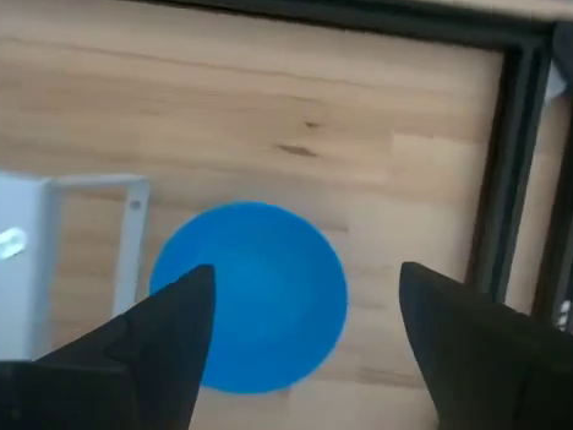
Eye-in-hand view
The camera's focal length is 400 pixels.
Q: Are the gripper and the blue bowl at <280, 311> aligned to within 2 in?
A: no
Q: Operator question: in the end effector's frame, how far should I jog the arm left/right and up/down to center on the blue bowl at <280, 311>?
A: It's 0.005 m to the left and 0.108 m down in the gripper's frame.
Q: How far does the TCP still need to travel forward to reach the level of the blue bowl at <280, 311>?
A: 0.141 m or so.
